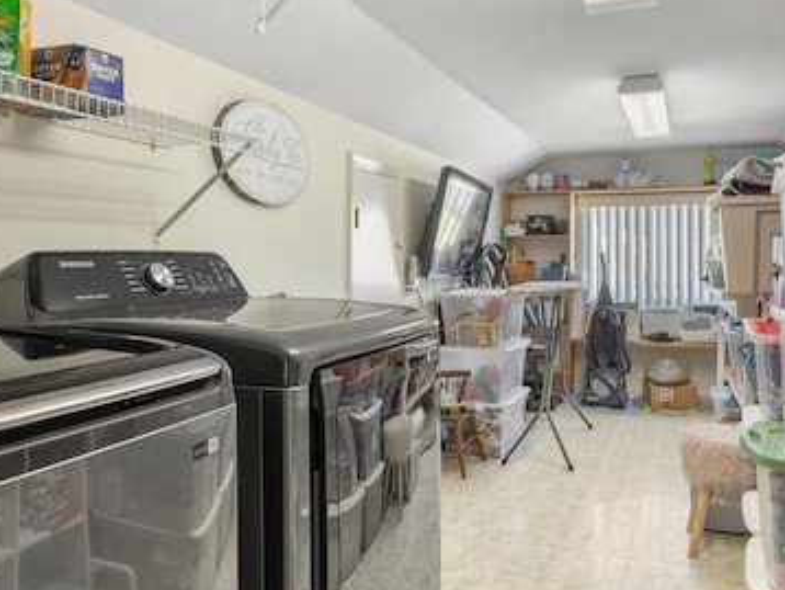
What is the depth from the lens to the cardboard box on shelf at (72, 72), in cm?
152.0
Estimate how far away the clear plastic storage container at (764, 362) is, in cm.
221.5
